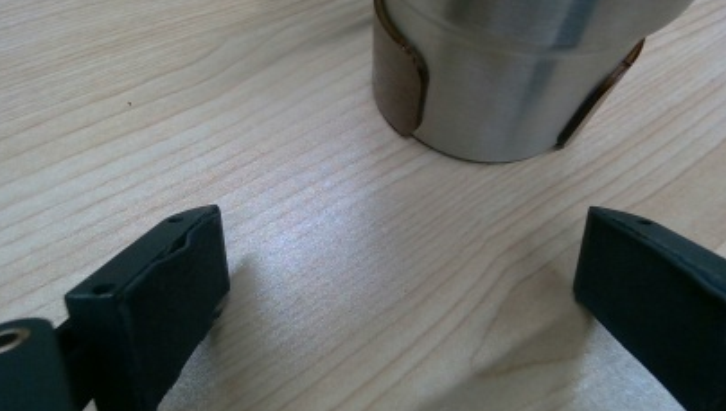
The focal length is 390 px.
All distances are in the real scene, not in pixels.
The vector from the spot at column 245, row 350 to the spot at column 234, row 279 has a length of 1.8 cm.
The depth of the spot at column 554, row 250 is 10.4 cm.
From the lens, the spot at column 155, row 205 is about 10.9 cm away.
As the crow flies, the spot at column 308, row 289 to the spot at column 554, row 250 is 6.6 cm.
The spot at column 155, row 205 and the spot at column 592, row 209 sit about 11.0 cm from each other.
